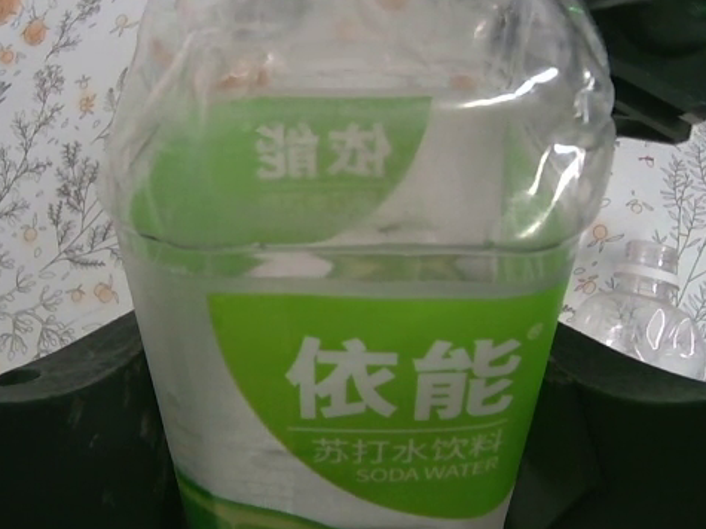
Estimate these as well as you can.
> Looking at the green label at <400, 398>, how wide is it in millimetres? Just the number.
37
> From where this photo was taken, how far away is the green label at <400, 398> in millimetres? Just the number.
70
